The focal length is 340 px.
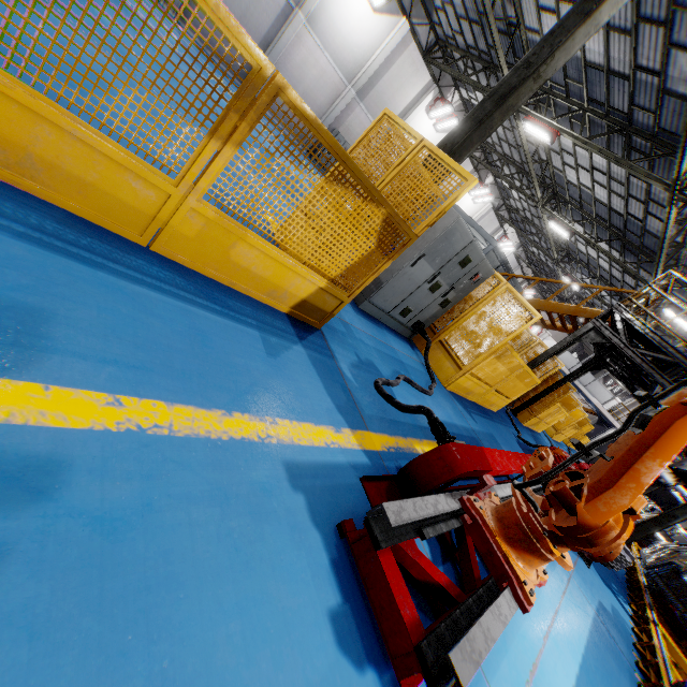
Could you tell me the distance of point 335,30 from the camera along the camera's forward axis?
16719 millimetres

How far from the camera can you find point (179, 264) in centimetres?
274

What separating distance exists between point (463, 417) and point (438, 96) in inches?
874

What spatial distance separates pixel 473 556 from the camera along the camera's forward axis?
9.41 ft

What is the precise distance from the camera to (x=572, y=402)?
15742mm

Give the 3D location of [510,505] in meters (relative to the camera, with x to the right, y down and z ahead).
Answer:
(1.37, 1.32, 2.81)

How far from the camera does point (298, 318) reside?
378 centimetres

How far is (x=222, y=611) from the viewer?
137 cm

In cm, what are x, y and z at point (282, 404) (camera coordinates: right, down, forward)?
(-45, 45, 256)

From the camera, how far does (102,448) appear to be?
1.43 metres

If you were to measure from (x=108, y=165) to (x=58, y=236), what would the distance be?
532 millimetres

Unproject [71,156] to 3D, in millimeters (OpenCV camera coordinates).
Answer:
(-1592, -1096, 2010)

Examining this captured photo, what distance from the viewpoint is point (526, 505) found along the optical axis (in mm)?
2713

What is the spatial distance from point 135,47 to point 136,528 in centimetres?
844

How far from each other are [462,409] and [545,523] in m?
4.47

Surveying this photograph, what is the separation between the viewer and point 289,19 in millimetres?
15695

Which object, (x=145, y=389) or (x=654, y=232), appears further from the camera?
(x=654, y=232)

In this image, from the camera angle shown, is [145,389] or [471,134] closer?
[145,389]

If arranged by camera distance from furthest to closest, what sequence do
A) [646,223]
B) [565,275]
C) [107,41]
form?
[565,275]
[646,223]
[107,41]

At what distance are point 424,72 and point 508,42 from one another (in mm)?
6808

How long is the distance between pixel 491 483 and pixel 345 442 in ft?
4.49

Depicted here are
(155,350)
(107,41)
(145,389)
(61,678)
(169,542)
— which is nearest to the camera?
(61,678)

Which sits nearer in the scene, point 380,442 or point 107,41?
point 380,442
